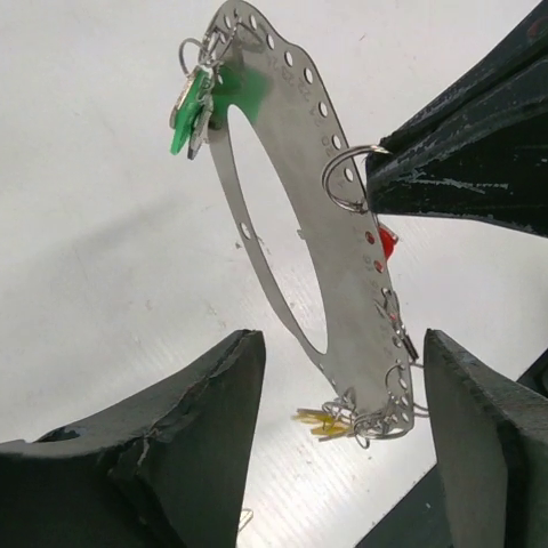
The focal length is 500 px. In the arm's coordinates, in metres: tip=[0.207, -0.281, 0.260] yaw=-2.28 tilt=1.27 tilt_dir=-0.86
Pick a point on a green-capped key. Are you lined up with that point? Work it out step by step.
Green-capped key: at (187, 107)
Where the gripper would land if it went straight down: (197, 408)
Offset right in the image ≈ -0.053 m
Offset up in the image ≈ 0.068 m
Image right, in the arm's axes = (cos(yaw), sin(yaw)) = (cos(-2.28), sin(-2.28)) = (-0.651, -0.759)
Image up, in the arm's axes = (-sin(yaw), cos(yaw)) = (0.759, -0.651)
Move = offset right × image right + offset up × image up = -0.053 × (-0.651, -0.759) + 0.068 × (0.759, -0.651) = (0.086, -0.004) m
Goal = tip + move = (0.207, -0.281) + (0.086, -0.004) = (0.293, -0.285) m
Length of the move = √(0.086² + (-0.004)²) = 0.086 m
Lined up (within 0.02 m)? 0.086 ≥ 0.02, so no
